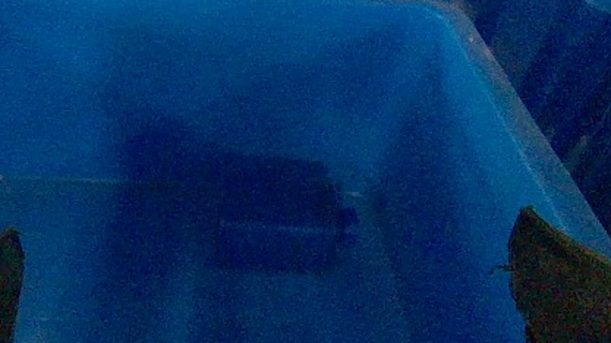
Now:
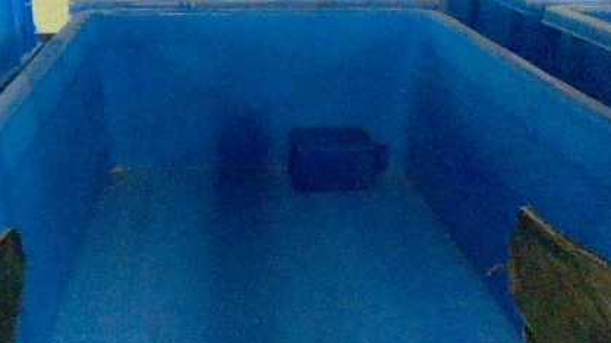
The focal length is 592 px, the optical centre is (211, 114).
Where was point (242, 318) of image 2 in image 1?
out of view
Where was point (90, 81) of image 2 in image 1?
out of view
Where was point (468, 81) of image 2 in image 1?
[479, 173]
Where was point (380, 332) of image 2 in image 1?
out of view
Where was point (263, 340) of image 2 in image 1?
out of view
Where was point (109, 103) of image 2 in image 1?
out of view
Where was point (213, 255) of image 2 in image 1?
out of view
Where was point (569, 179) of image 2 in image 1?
out of view
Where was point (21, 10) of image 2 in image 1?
out of view
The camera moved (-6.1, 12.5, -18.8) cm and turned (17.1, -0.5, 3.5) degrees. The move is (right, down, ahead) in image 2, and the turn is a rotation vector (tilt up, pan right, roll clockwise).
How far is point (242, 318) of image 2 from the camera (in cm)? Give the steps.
Match in image 1: out of view, so can't triangulate
Estimated depth ≈ 40.7 cm
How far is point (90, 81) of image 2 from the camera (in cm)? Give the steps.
Match in image 1: out of view, so can't triangulate
Estimated depth ≈ 50.2 cm
